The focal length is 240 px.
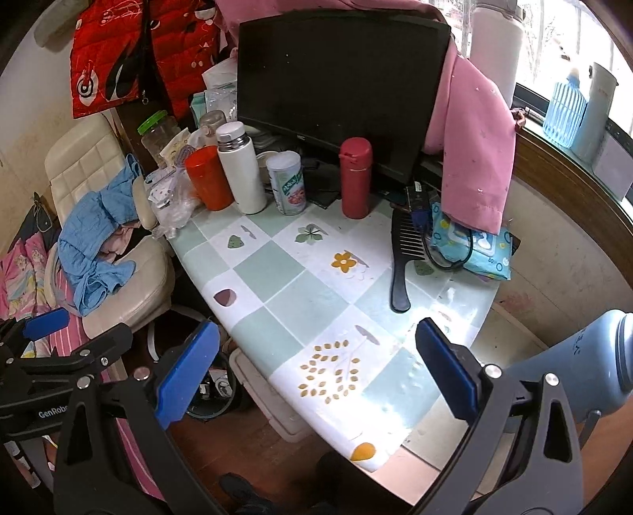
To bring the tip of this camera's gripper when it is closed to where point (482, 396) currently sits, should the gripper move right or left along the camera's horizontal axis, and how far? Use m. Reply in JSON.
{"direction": "right", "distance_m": 0.055}

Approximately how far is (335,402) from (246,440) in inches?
33.47

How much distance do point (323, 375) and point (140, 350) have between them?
128.9 cm

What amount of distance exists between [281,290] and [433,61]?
17.57 inches

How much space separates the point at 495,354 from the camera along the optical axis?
409mm

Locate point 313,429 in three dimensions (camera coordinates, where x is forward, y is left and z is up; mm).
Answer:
(268, 5, -235)

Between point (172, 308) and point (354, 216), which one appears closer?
point (354, 216)

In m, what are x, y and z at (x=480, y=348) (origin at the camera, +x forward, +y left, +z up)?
(0.425, -0.362, -0.207)

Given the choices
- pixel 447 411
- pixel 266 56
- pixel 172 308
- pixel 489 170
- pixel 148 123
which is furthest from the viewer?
pixel 172 308

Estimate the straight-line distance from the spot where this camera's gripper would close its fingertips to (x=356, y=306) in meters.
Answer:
0.256

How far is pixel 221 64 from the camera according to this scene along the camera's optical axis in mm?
567

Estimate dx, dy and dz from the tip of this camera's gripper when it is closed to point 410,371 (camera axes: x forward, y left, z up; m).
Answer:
(0.173, -0.131, -0.130)

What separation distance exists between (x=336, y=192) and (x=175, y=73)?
0.708 m

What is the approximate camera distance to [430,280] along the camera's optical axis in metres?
0.390

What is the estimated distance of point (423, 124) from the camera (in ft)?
1.067

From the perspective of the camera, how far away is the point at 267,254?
0.451m

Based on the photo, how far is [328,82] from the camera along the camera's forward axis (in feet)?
1.250

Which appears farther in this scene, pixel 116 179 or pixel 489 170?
pixel 116 179

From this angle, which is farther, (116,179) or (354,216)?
(116,179)

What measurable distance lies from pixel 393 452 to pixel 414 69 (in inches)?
21.44

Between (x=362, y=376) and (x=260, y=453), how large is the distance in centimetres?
86.0

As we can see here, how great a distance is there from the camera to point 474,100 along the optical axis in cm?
24.4

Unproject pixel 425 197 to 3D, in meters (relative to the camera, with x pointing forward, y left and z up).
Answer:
(0.395, -0.191, 0.102)

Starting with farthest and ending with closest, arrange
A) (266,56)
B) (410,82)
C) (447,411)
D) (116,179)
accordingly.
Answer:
(116,179) → (266,56) → (447,411) → (410,82)

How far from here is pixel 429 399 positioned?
272mm

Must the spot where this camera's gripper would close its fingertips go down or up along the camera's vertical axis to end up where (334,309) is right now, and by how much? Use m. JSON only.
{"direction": "down", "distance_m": 0.048}

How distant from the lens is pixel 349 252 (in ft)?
1.445
